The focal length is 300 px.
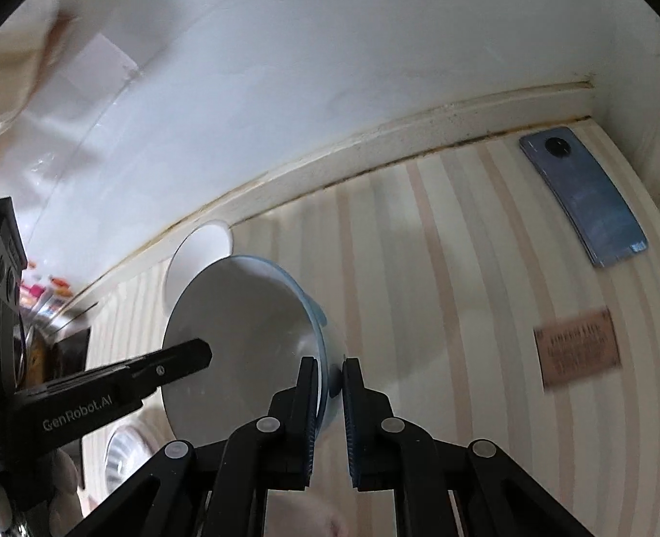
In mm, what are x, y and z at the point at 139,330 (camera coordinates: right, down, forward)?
(-312, 97, 409)

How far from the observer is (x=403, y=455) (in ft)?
0.20

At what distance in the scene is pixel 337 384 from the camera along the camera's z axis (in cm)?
10.9

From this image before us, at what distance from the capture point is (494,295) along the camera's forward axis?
0.21 m

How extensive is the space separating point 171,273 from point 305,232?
0.17 meters

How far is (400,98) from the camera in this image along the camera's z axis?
0.816 ft

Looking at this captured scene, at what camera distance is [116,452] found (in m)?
0.28

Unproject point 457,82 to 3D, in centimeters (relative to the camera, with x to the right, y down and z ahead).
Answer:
(12.0, -18.0, 22.6)

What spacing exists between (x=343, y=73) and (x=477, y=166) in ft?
0.51

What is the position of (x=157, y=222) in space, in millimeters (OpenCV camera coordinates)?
(-248, -70, 378)

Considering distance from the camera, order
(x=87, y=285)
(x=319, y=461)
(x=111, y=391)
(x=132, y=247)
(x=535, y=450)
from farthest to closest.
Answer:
(x=87, y=285)
(x=132, y=247)
(x=319, y=461)
(x=535, y=450)
(x=111, y=391)

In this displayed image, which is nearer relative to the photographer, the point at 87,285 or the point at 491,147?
the point at 491,147

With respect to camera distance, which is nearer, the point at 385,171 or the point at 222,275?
the point at 222,275

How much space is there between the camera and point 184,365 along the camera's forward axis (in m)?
0.15

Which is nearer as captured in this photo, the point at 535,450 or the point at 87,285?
the point at 535,450

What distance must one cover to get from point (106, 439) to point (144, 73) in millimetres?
562

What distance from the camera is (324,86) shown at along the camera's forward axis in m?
0.24

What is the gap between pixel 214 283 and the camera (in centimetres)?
15.2

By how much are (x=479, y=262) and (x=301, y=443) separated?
0.21m

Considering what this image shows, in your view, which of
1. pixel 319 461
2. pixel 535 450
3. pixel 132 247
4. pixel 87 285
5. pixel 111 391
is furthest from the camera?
pixel 87 285

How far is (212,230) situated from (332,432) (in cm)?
23.7

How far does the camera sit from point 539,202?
8.52 inches

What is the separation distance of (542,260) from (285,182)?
27.3 centimetres
